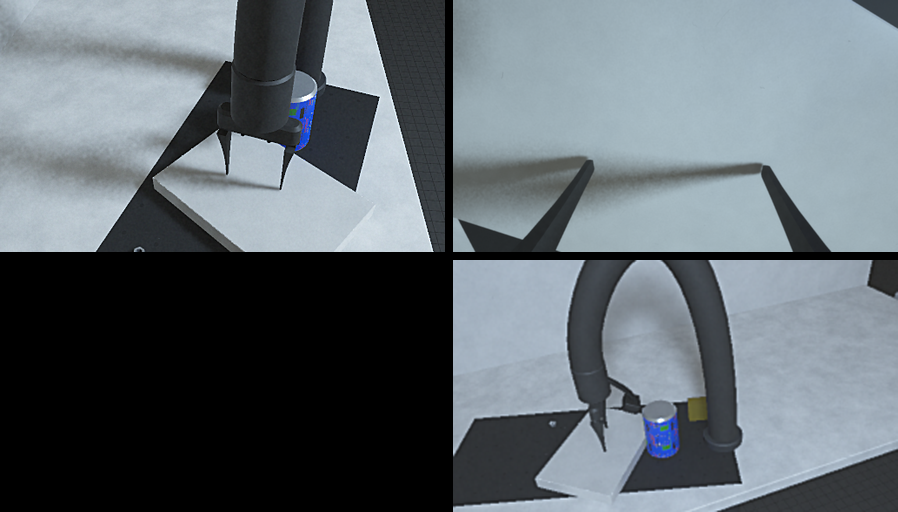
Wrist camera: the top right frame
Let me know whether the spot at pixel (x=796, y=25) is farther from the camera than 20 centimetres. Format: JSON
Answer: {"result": false}
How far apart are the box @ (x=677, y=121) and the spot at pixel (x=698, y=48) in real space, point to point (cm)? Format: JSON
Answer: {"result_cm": 3.0}
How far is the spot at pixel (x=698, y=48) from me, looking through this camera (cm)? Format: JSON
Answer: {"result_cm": 8.1}
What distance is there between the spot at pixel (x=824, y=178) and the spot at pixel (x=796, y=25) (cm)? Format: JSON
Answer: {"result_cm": 7.0}
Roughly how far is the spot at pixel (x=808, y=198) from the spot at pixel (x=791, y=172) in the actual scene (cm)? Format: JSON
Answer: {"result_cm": 1.9}
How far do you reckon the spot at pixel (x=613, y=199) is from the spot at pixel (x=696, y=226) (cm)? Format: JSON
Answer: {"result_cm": 4.7}
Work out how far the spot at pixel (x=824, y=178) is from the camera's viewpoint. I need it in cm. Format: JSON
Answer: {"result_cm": 10.4}
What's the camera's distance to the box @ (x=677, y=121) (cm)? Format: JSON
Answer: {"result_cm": 9.4}
